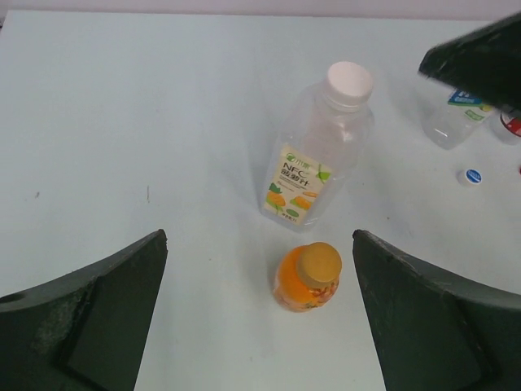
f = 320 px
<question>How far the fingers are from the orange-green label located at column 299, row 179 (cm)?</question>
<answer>17.6</answer>
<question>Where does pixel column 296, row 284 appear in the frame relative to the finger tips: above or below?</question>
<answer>below</answer>
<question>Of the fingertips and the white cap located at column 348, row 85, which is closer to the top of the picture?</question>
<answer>the white cap located at column 348, row 85</answer>
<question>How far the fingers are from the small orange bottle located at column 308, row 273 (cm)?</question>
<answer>15.3</answer>
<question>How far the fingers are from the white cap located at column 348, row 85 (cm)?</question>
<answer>15.9</answer>
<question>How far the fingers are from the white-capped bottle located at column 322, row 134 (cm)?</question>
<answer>15.3</answer>
